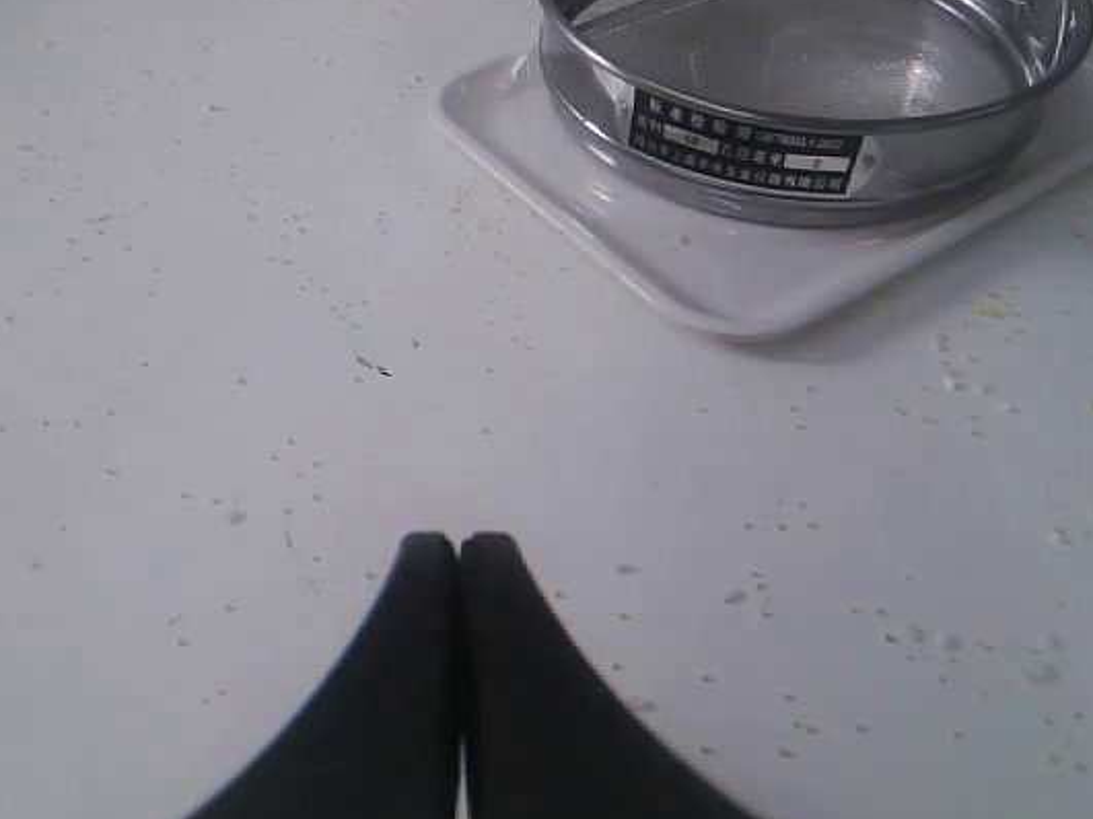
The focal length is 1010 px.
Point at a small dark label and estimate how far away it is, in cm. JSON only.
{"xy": [707, 145], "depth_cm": 33.9}
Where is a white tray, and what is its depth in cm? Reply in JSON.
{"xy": [739, 280], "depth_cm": 34.1}
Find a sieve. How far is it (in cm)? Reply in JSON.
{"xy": [785, 54], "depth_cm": 42.6}
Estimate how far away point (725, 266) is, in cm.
34.7
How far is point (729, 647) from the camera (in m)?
0.24
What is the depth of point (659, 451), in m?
0.29
